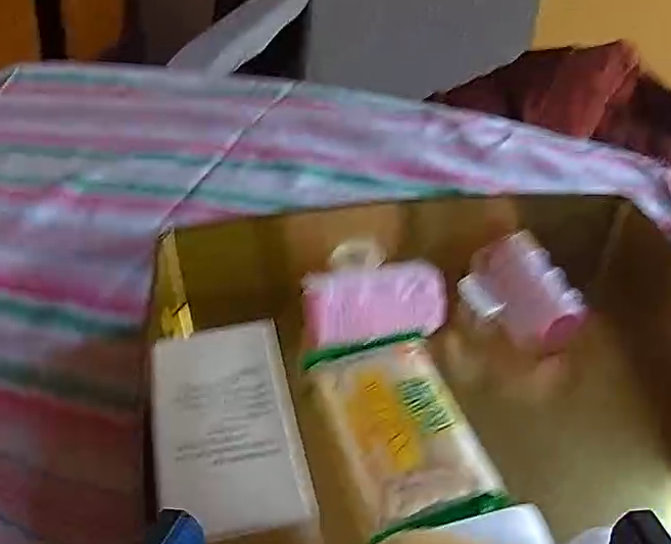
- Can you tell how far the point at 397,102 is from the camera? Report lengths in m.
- It's 0.558 m away.
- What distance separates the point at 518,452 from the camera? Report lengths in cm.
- It's 26.9 cm away.
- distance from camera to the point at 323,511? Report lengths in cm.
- 24.8 cm.
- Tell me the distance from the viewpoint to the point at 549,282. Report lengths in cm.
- It's roughly 31.8 cm from the lens.
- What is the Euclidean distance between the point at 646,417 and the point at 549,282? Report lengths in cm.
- Close to 8.8 cm.
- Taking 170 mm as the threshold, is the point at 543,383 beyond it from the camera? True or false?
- true
